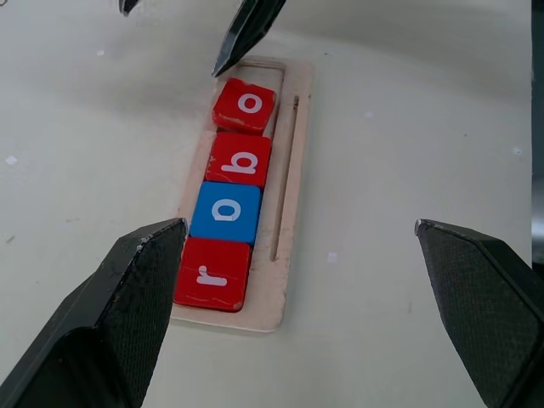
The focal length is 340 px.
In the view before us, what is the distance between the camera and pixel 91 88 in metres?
0.21

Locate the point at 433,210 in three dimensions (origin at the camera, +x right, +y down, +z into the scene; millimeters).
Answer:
(87, 3, 179)

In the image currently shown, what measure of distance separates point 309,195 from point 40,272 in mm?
140

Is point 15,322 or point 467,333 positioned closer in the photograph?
point 467,333

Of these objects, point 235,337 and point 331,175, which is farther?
point 331,175

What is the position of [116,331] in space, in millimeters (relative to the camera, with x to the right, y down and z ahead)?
(-29, 24, 62)

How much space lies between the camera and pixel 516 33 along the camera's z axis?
242 millimetres

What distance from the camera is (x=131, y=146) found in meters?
0.19

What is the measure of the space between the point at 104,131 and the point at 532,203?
24.7 cm

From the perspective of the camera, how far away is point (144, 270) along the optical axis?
7.3 centimetres

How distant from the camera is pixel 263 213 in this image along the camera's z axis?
17.4 cm

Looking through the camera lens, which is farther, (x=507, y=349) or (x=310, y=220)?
(x=310, y=220)

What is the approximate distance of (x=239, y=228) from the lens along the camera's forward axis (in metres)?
0.16

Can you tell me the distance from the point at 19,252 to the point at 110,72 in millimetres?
125

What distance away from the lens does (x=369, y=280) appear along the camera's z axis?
0.16 metres

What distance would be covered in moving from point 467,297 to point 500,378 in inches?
0.67

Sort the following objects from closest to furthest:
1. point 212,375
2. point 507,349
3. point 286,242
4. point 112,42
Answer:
point 507,349 → point 212,375 → point 286,242 → point 112,42

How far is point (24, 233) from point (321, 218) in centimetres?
15.3

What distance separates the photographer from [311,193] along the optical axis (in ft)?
0.60

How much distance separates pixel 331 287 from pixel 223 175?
0.258 feet

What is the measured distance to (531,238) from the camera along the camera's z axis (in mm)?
172

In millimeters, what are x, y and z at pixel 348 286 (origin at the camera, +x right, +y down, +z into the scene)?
(37, 39, 161)

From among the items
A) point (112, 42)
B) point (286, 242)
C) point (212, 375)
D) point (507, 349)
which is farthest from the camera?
point (112, 42)
